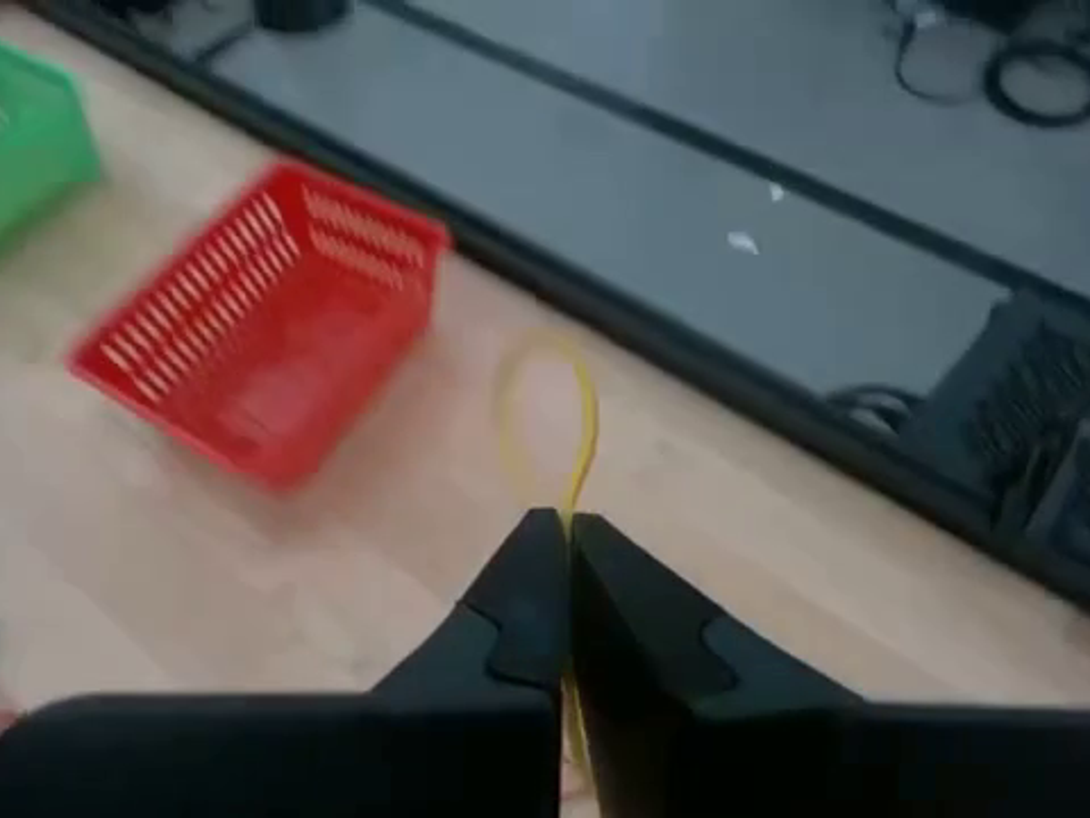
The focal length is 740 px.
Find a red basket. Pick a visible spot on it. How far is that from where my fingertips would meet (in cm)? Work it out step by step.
Where the fingertips would meet: at (574, 536), depth: about 10.9 cm
Red basket: at (250, 348), depth: about 38.7 cm
Ahead = object depth - fingertip depth = 38.7 - 10.9 = 27.8 cm
Right of the fingertips: about -14.3 cm
Down from the fingertips: about -5.1 cm
Distance = sqrt(ahead^2 + right^2 + down^2) = sqrt(27.8^2 + (-14.3)^2 + (-5.1)^2) = 31.7 cm
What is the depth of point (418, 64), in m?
1.817
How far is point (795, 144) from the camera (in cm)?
159.5
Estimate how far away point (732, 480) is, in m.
0.342
